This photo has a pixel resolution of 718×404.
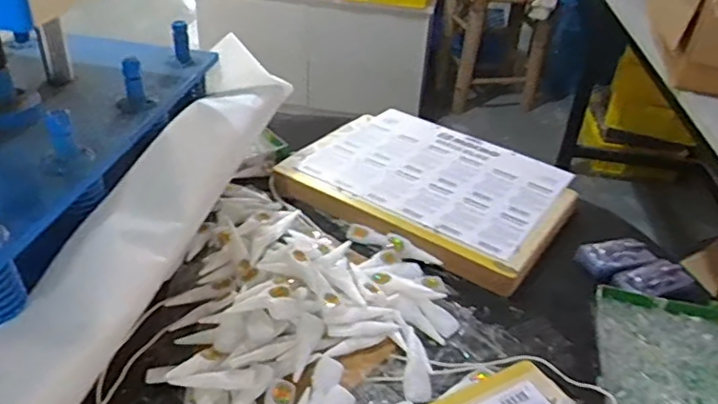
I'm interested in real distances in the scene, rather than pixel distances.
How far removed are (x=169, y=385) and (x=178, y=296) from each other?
0.135 metres

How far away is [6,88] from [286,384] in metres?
0.426

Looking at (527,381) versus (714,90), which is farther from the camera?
(714,90)

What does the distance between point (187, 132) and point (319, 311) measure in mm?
256

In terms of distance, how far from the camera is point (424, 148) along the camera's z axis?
3.471 feet

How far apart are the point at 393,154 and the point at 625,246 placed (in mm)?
385

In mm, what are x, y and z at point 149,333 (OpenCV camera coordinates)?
(-247, 154, 719)

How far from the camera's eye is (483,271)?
0.815 m

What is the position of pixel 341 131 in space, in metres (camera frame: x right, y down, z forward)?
(-0.032, -0.127, 1.092)

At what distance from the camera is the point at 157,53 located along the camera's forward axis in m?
0.812

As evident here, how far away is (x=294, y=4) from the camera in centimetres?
261.2

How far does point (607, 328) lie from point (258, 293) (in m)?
0.433

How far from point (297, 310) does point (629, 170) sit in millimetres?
2241

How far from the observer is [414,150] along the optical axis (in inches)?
41.30

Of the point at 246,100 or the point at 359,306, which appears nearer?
the point at 359,306

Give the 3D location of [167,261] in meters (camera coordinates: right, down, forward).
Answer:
(-0.187, 0.058, 0.596)

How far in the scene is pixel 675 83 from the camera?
1.473 metres

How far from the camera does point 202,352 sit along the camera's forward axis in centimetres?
66.4

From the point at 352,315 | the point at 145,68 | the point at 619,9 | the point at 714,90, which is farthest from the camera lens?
the point at 619,9

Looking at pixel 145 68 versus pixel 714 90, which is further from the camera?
pixel 714 90

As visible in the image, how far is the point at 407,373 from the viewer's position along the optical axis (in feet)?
2.247

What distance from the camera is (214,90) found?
0.856 metres

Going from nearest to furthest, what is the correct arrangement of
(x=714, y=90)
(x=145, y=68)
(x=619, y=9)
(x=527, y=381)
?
(x=527, y=381) → (x=145, y=68) → (x=714, y=90) → (x=619, y=9)
